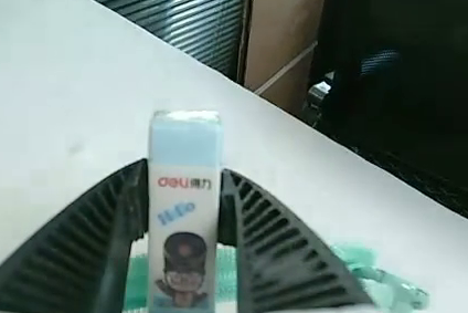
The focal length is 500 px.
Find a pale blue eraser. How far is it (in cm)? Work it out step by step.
Position in the image: (184, 220)
Opposite edges: (148, 236), (216, 237)
Span in the image = sqrt((216 - 148)^2 + (237 - 236)^2) = 68 px
True span: about 1.8 cm
Distance from the camera = focal length * true span / span in the image = 500 * 1.8 / 68 = 13.2 cm
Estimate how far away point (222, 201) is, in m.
0.128
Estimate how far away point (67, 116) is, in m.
0.472
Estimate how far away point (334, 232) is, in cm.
40.4
